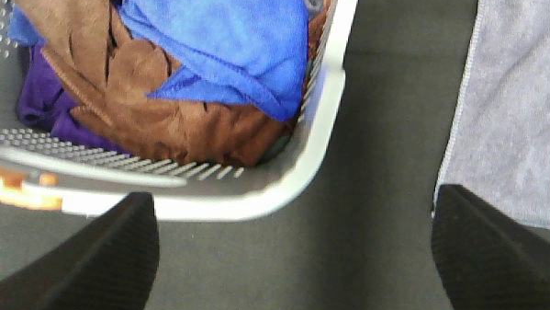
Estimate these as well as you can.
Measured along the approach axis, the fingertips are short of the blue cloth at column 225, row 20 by 252mm.
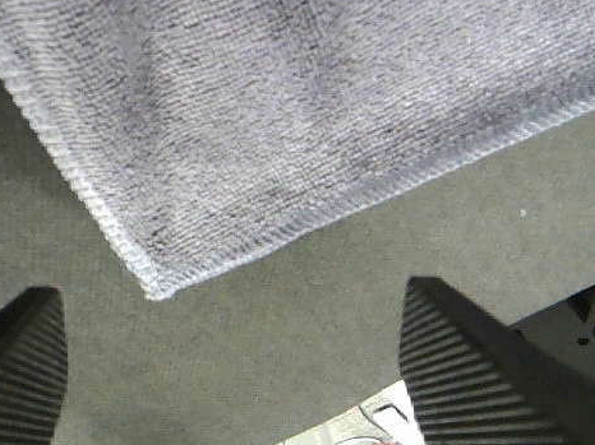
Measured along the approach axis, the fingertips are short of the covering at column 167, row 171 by 37mm.
